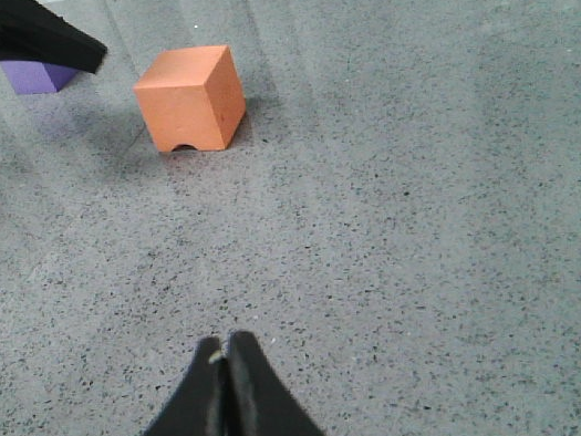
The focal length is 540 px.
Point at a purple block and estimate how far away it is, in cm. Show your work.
Position in the image: (30, 76)
Edges: (8, 77), (72, 77)
Span in pixels = 72 - 8 = 64 px
Actual span ~ 7.0 cm
Depth = focal length * actual span / span in pixels = 540 * 7.0 / 64 = 59.1 cm
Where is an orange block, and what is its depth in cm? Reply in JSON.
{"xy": [189, 91], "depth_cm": 40.2}
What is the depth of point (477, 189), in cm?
33.3
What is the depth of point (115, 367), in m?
0.303
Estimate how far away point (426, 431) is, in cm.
23.7
